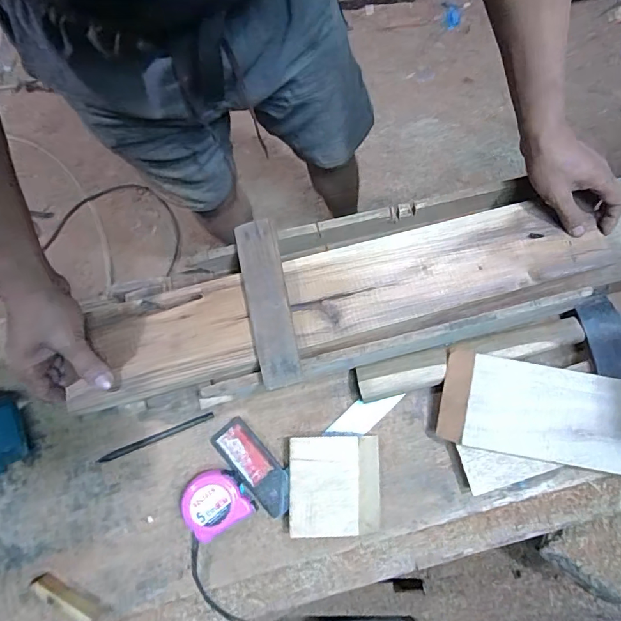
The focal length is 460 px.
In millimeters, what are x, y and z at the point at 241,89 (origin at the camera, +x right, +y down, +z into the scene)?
(-79, -272, 567)

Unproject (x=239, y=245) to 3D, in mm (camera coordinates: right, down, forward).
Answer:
(-74, -75, 533)

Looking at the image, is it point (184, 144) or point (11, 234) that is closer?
point (11, 234)

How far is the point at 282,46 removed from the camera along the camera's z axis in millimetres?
542

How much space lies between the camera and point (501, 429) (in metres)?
0.497

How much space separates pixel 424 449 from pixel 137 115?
20.88 inches

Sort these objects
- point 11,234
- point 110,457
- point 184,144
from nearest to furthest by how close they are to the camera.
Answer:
1. point 11,234
2. point 110,457
3. point 184,144

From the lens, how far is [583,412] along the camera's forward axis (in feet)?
1.582

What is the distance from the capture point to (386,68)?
4.843 feet

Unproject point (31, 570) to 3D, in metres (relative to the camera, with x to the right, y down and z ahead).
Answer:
(-0.302, 0.289, 0.581)

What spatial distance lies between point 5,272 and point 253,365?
240 millimetres

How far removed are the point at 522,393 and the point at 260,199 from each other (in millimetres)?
1022

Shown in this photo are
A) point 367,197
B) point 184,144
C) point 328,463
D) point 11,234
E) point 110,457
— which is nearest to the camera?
point 11,234

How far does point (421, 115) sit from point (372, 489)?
1236 millimetres

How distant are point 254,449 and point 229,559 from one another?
0.402 feet

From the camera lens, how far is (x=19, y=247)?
46.6cm

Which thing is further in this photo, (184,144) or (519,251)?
(184,144)

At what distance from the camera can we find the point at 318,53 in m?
0.573

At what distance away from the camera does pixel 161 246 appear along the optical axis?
1.382 meters

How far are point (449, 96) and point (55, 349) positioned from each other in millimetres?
1380

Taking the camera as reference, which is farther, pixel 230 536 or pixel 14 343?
pixel 230 536

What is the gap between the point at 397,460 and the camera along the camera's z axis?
558mm

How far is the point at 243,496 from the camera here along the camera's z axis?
549 mm
